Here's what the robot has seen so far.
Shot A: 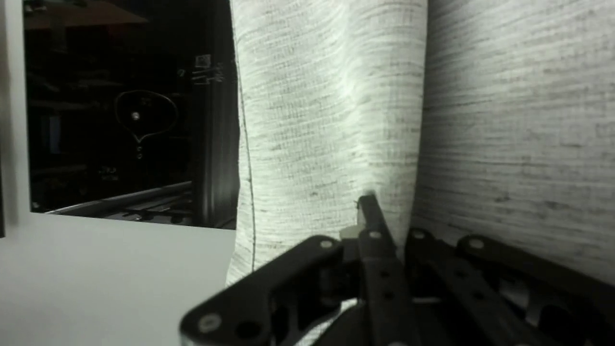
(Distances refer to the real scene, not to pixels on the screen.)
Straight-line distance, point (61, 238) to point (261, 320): 179 centimeters.
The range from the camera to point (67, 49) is 155 centimeters.
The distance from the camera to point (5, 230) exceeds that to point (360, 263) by 149 centimeters.
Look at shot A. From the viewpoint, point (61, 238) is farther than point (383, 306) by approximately 143 centimeters.
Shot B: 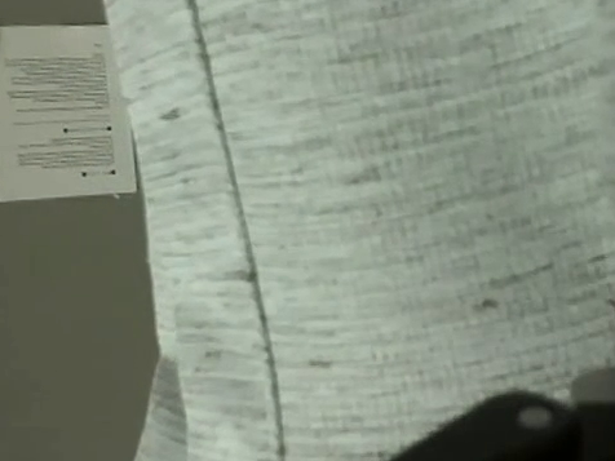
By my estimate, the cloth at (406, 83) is 17 centimeters from the camera.
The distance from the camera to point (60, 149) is 169 centimeters.
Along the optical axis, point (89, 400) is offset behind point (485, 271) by 158 centimeters.
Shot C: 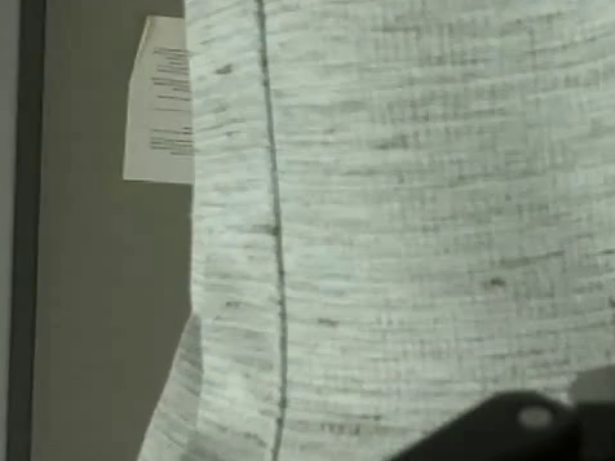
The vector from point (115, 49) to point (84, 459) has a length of 71 centimeters.
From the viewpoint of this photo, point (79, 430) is 175 centimeters away.
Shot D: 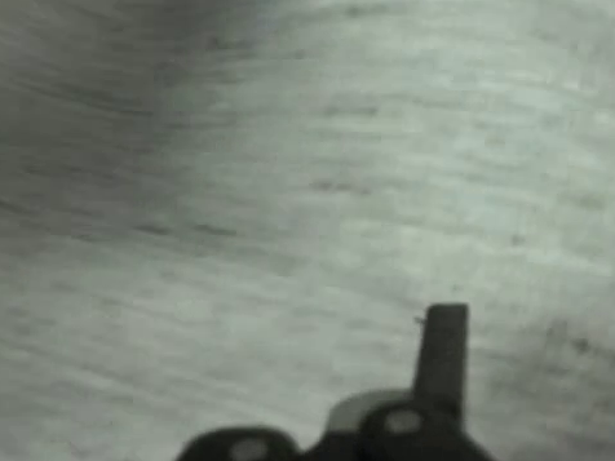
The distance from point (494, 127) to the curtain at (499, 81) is 1 centimeter.
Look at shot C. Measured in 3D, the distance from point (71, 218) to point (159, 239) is 14 centimeters.
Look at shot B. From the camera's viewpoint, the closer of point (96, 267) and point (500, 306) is point (500, 306).
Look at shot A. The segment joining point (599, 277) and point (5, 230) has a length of 210 centimeters.
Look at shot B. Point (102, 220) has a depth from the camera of 173 centimeters.
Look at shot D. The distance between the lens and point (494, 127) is 21 centimeters.
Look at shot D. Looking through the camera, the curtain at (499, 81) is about 21 centimeters away.
